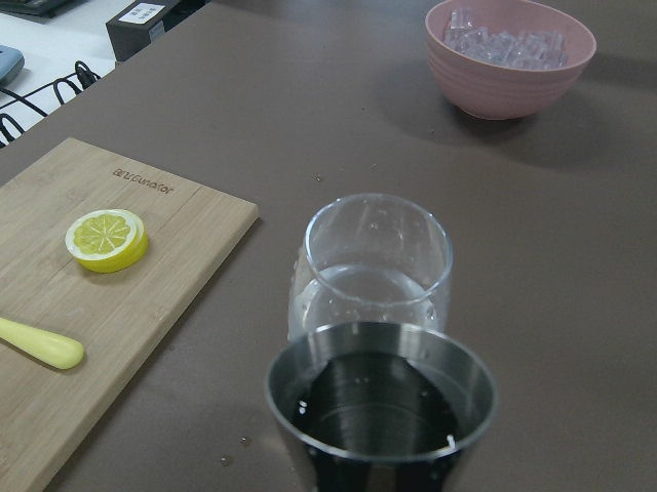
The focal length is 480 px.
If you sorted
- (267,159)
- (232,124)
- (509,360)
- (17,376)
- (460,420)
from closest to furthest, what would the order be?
(460,420) < (17,376) < (509,360) < (267,159) < (232,124)

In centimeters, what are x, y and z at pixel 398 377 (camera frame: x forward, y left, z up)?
(20.7, -3.0, -5.6)

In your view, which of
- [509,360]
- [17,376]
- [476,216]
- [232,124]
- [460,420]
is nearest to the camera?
[460,420]

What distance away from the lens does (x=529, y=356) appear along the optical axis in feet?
1.272

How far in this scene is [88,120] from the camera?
574 millimetres

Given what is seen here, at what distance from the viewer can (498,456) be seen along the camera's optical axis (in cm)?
33.5

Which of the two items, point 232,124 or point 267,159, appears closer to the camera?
point 267,159

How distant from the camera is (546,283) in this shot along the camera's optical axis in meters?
0.438

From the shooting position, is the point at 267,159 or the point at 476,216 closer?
the point at 476,216

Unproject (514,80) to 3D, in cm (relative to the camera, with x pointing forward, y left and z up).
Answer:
(50.9, -19.8, 18.0)

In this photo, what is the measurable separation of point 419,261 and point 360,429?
0.079 metres

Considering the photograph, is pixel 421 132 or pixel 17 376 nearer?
pixel 17 376

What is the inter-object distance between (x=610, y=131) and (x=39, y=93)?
803 mm

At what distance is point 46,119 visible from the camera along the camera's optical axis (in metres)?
0.572

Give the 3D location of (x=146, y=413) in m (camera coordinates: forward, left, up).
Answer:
(0.345, 0.132, -0.120)

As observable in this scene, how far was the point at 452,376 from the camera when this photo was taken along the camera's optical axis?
200mm

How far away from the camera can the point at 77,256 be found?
1.280 feet

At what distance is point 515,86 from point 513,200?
0.124 m

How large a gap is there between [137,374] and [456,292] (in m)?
0.274

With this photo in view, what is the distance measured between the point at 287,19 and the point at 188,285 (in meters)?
0.550

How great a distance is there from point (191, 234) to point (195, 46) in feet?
1.300

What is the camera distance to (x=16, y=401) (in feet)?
1.083

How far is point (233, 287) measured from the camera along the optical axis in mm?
422
